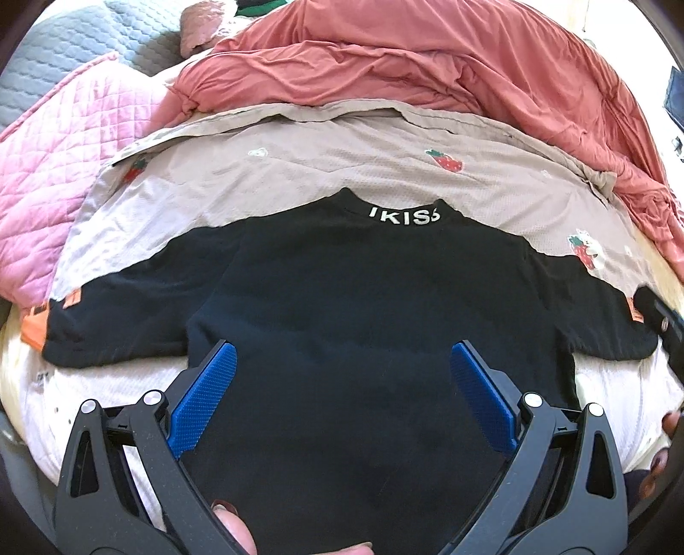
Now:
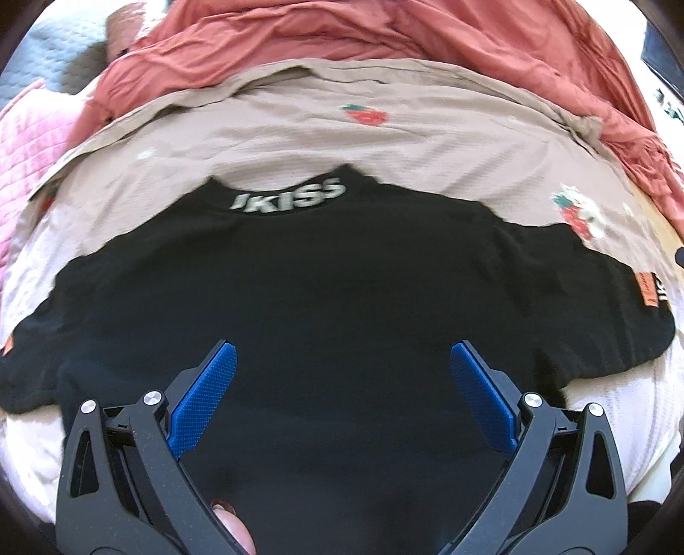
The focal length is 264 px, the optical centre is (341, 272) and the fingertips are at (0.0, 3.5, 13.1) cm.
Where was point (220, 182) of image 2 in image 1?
[354, 193]
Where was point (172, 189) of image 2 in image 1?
[300, 189]
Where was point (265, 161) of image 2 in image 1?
[382, 185]
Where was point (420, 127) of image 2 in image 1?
[483, 176]
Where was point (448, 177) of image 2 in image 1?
[502, 217]
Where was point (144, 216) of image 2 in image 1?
[274, 206]
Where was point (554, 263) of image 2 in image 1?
[567, 282]
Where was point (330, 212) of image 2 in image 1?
[433, 230]
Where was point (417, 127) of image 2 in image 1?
[481, 176]
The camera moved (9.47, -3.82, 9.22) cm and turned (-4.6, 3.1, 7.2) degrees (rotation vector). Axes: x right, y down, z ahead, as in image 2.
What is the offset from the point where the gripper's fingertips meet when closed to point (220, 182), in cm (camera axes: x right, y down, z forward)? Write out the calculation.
Match in image 1: (354, 193)
Lens distortion: too large to triangulate
Depth by eye: about 21.4 cm
Right of the camera: about -11.1 cm
Down from the camera: about -8.3 cm
Offset = (right, down, depth) - fingertips = (-11.1, -8.3, 21.4) - (0.0, 3.5, 13.1) = (-11.1, -11.8, 8.3) cm
If I closed now, would that point be between the fingertips? no
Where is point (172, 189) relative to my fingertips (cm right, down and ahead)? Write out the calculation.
Match in image 1: (300, 189)
Lens distortion: too large to triangulate
Depth by eye: about 22.7 cm
Right of the camera: about -17.9 cm
Down from the camera: about -8.8 cm
Offset = (right, down, depth) - fingertips = (-17.9, -8.8, 22.7) - (0.0, 3.5, 13.1) = (-17.9, -12.3, 9.6) cm
If I closed now, would that point be between the fingertips? no
